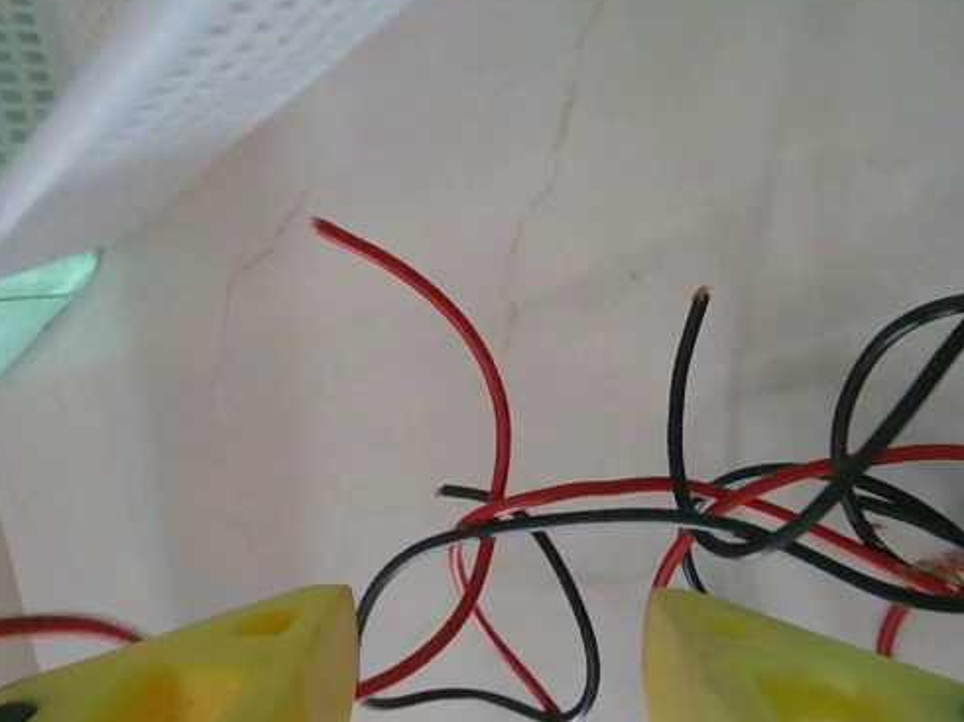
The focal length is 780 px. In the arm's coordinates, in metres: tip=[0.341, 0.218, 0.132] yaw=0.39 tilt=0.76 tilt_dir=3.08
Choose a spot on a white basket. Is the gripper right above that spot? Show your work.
White basket: pixel (75, 34)
Going straight down, the gripper lands at: (820, 432)
Offset right in the image ≈ -0.367 m
Offset up in the image ≈ 0.142 m
Image right, in the arm's axes = (cos(yaw), sin(yaw)) = (cos(0.39), sin(0.39)) = (0.925, 0.380)
Image up, in the arm's axes = (-sin(yaw), cos(yaw)) = (-0.380, 0.925)
Move = offset right · image right + offset up · image up = -0.367 · (0.925, 0.380) + 0.142 · (-0.380, 0.925) = (-0.393, -0.008) m
New position = tip + move = (0.341, 0.218) + (-0.393, -0.008) = (-0.052, 0.210) m
Length of the move = √((-0.393)² + (-0.008)²) = 0.393 m
Lined up (within 0.02 m)? 0.393 ≥ 0.02, so no
